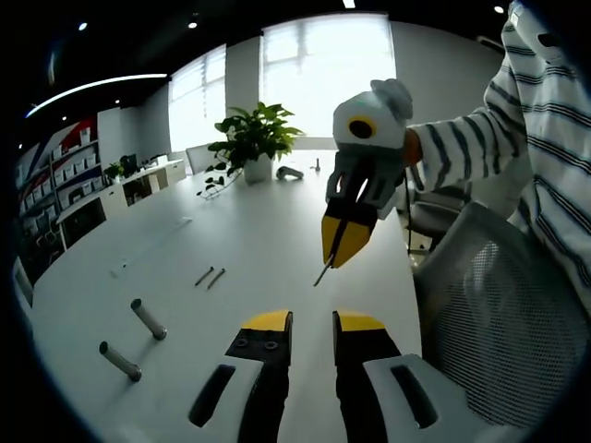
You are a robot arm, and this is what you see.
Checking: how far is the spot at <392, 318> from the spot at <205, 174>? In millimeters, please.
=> 1242 millimetres.
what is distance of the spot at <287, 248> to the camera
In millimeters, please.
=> 375 millimetres.
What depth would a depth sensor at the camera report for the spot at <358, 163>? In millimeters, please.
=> 203 millimetres.
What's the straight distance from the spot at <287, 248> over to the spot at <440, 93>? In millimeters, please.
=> 2502 millimetres.
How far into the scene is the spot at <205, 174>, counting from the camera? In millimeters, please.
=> 1089 millimetres.
